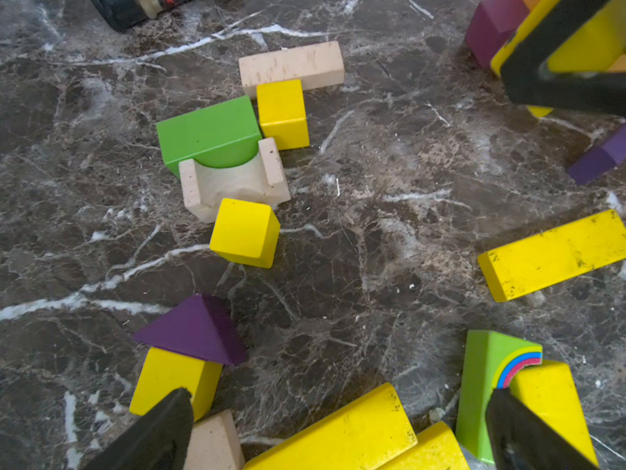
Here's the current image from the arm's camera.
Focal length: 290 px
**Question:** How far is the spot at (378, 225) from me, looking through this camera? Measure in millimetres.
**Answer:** 197

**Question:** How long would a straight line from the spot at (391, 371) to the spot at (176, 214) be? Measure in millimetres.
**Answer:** 169

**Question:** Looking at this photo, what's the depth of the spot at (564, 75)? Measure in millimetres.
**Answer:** 91

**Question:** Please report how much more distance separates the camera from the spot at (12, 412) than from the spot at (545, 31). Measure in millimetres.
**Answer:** 100

